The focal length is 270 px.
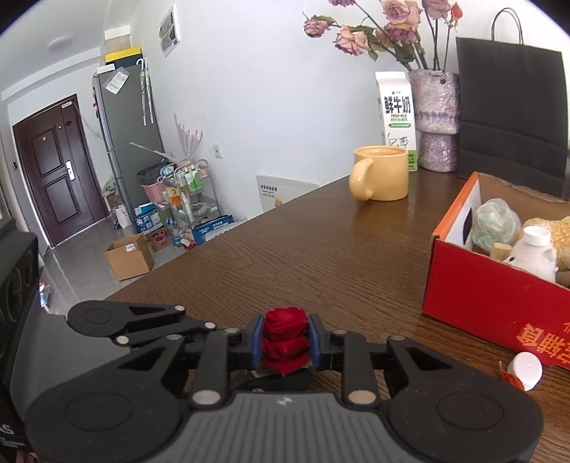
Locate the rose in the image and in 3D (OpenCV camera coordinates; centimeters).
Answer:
[285, 336], at (0.0, 3.8, 12.5)

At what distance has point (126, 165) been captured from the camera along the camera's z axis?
6.843ft

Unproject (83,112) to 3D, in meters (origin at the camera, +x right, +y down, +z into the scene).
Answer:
(-2.792, -2.002, 2.442)

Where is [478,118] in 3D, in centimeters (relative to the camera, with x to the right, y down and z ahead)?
(39.5, -28.5, 37.7)

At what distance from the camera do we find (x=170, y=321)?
16.7cm

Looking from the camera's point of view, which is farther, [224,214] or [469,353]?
[224,214]

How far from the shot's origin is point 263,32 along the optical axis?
2.561 feet

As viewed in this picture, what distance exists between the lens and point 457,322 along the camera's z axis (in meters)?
0.169

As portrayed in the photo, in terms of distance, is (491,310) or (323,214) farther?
(323,214)

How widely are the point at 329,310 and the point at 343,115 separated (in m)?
0.746

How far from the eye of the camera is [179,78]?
145.4cm

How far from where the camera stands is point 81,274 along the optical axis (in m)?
2.007

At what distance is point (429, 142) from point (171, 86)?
1943mm

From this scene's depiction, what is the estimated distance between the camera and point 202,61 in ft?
3.828

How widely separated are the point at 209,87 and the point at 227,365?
1.586 m

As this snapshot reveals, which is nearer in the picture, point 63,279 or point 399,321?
point 399,321

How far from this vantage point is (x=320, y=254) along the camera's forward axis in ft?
0.988

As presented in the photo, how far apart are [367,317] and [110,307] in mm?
194
